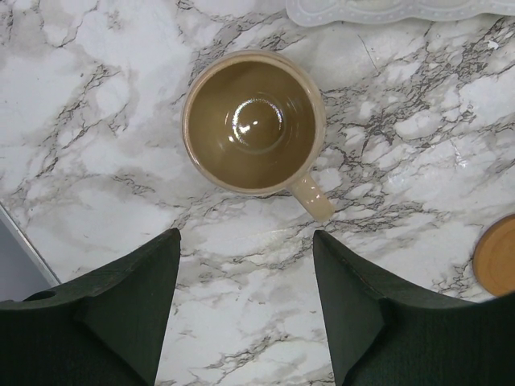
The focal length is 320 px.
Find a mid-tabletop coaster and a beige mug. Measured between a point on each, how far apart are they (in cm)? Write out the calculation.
Mid-tabletop coaster: pixel (494, 253), depth ≈ 29.7 cm
Beige mug: pixel (254, 112), depth ≈ 26.9 cm
Difference across the image ≈ 26.0 cm
Depth difference = 29.7 - 26.9 = 2.8 cm
Distance = sqrt(difference across the image^2 + depth difference^2) = sqrt(26.0^2 + 2.8^2) = 26.2 cm
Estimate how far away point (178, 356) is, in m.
0.347
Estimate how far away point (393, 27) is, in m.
0.257
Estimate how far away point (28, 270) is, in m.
0.340
